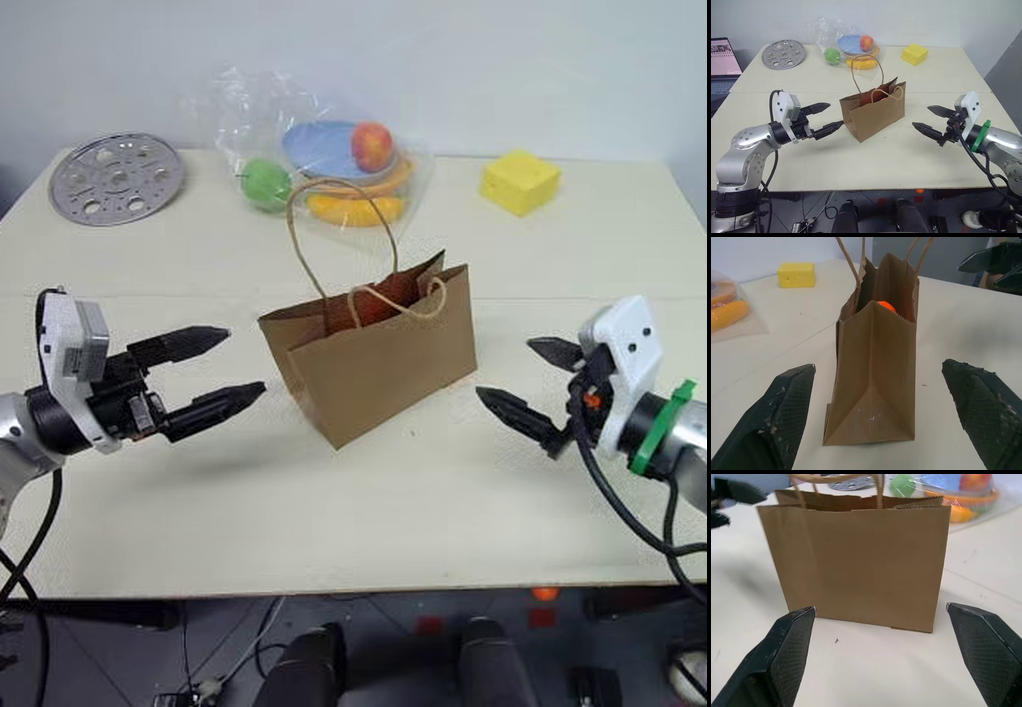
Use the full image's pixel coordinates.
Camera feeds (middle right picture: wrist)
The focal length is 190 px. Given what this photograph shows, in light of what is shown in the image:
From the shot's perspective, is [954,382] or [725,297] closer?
[954,382]

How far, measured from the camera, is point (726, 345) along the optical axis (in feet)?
1.11

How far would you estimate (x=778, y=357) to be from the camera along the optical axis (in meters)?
0.32

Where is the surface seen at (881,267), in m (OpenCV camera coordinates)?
(0.016, -0.103, 0.225)

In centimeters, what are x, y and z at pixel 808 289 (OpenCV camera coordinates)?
(-17.5, -19.5, 56.9)

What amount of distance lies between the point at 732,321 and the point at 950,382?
1.448 feet

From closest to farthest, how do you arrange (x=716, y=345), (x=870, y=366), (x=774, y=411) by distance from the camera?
(x=774, y=411)
(x=870, y=366)
(x=716, y=345)

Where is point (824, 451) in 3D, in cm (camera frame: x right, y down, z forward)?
(-4.5, 10.3, 19.9)

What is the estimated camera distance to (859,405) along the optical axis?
0.22m

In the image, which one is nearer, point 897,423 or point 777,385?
point 777,385

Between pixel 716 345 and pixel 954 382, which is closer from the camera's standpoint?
pixel 954 382

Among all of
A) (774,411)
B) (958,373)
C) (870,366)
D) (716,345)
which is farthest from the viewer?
(716,345)

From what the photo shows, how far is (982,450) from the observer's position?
7.1 centimetres

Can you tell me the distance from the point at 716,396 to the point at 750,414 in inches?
10.27

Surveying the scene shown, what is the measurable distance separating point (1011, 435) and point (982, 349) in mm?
345

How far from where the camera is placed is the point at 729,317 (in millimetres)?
380

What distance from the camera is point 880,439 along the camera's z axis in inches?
8.27

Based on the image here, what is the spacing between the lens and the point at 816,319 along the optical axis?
421 mm

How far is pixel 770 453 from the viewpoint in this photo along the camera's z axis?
0.06m

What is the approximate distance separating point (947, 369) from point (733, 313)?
43.8cm

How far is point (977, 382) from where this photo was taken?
0.238 ft

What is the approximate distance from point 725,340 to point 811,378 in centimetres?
34.9

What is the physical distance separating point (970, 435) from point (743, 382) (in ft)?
0.98
